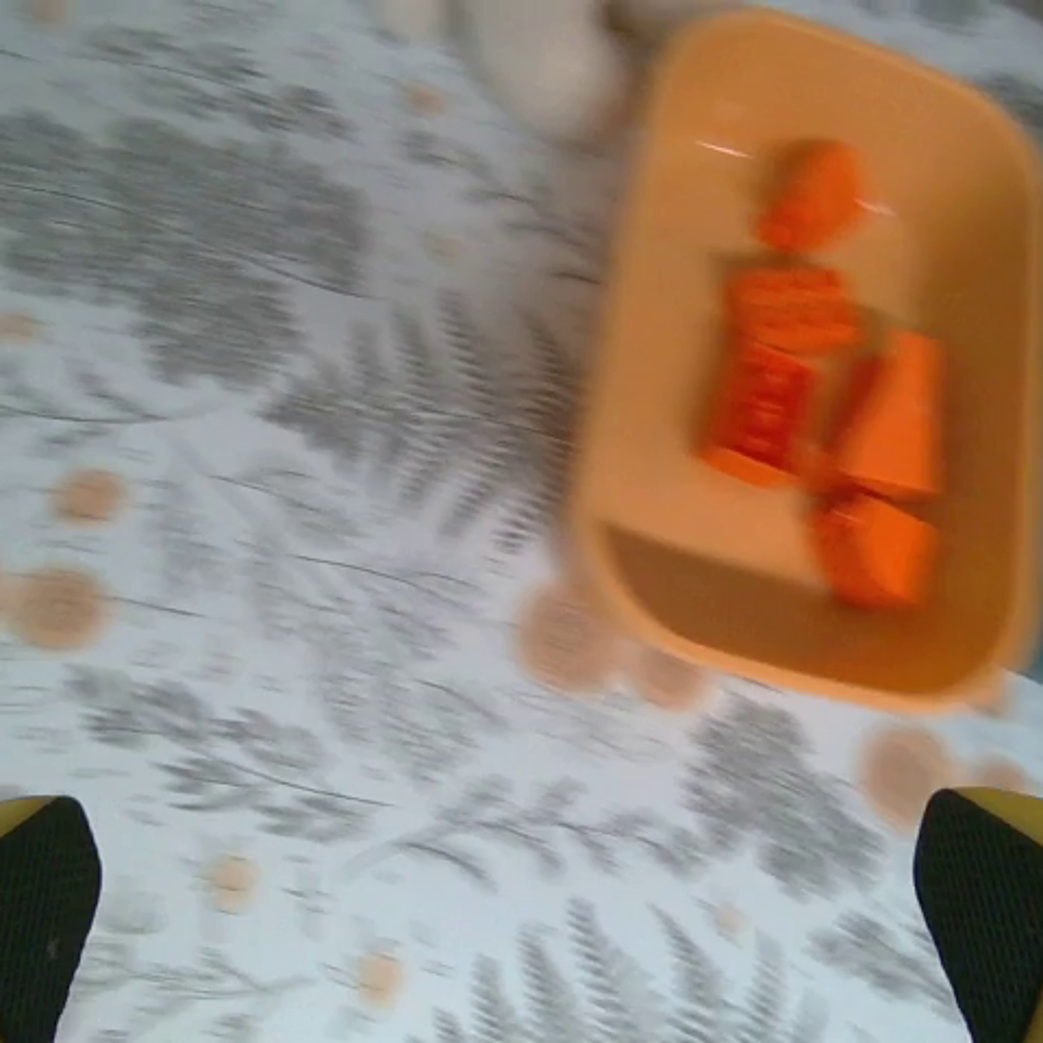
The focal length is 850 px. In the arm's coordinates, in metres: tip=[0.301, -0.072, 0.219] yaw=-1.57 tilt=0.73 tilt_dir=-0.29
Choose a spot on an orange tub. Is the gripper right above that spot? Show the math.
Orange tub: pixel (700, 559)
Spot straight below the gripper: (352, 765)
Error right in the image ≈ 0.130 m
Error up in the image ≈ 0.075 m
Image right, in the arm's axes = (cos(yaw), sin(yaw)) = (cos(-1.57), sin(-1.57)) = (0.001, -1.000)
Image up, in the arm's axes = (-sin(yaw), cos(yaw)) = (1.000, 0.001)
Move = error right · image right + error up · image up = 0.130 · (0.001, -1.000) + 0.075 · (1.000, 0.001) = (0.075, -0.130) m
Target = tip + move = (0.301, -0.072) + (0.075, -0.130) = (0.376, -0.202) m
Distance to move = √(0.075² + (-0.130)²) = 0.150 m
Lined up (within 0.02 m)? 0.150 ≥ 0.02, so no
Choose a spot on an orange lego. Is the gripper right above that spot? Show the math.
Orange lego: pixel (815, 207)
Spot straight below the gripper: (352, 765)
Error right in the image ≈ 0.178 m
Error up in the image ≈ 0.217 m
Image right, in the arm's axes = (cos(yaw), sin(yaw)) = (cos(-1.57), sin(-1.57)) = (0.001, -1.000)
Image up, in the arm's axes = (-sin(yaw), cos(yaw)) = (1.000, 0.001)
Move = error right · image right + error up · image up = 0.178 · (0.001, -1.000) + 0.217 · (1.000, 0.001) = (0.217, -0.178) m
Target = tip + move = (0.301, -0.072) + (0.217, -0.178) = (0.518, -0.250) m
Distance to move = √(0.217² + (-0.178)²) = 0.281 m
Lined up (within 0.02 m)? 0.281 ≥ 0.02, so no
